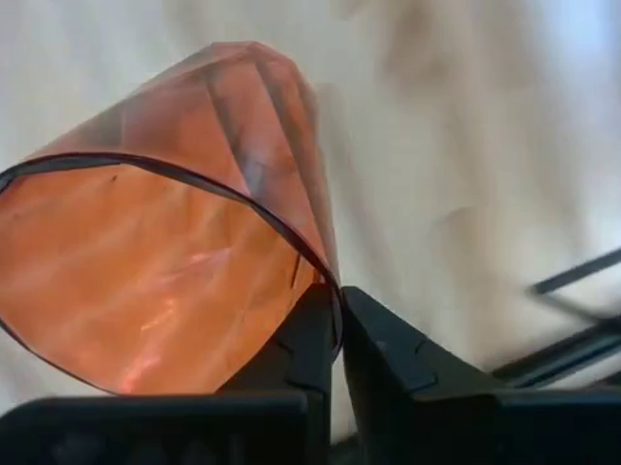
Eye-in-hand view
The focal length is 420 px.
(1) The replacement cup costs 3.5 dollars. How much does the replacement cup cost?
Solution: 3.5 dollars
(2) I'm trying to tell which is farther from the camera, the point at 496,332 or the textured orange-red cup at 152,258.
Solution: point at 496,332
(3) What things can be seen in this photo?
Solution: A translucent cup-like object with a dark rim, black gripper jaws and a pale blurry surface are in view.
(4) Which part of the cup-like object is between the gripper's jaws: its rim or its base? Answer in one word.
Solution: Rim
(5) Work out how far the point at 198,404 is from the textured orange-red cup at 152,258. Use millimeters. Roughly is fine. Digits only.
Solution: 125
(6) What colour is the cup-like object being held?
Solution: Orange
